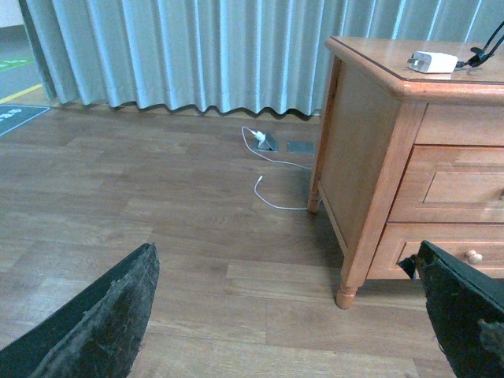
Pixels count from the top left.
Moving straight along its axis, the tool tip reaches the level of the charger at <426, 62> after 0.384 metres.
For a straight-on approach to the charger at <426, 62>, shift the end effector 0.233 metres right and 0.011 metres up.
